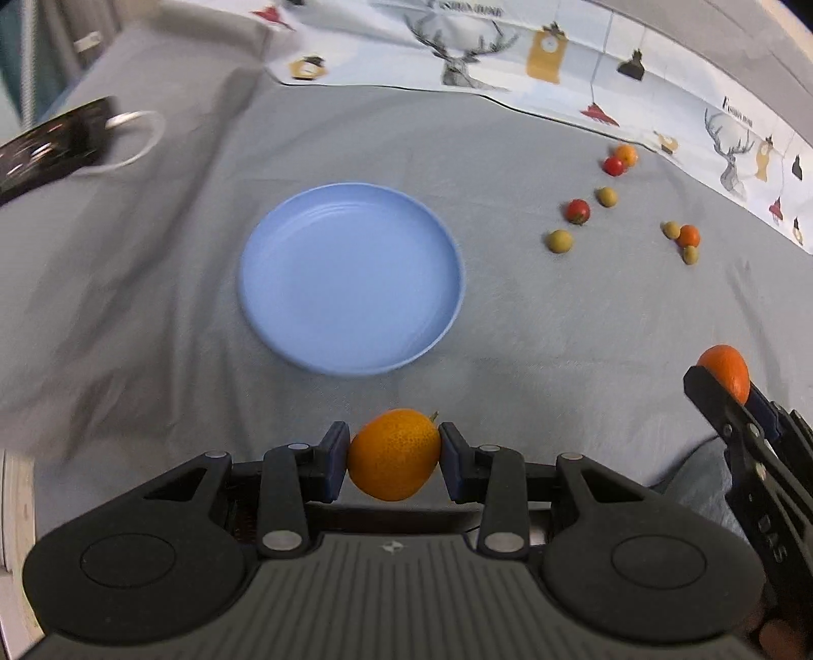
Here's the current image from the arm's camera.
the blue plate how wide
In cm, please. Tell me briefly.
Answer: It measures about 19.3 centimetres.
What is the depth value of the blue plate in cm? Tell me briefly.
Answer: Roughly 33.0 centimetres from the viewpoint.
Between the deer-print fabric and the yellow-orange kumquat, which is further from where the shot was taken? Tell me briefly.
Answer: My answer is the deer-print fabric.
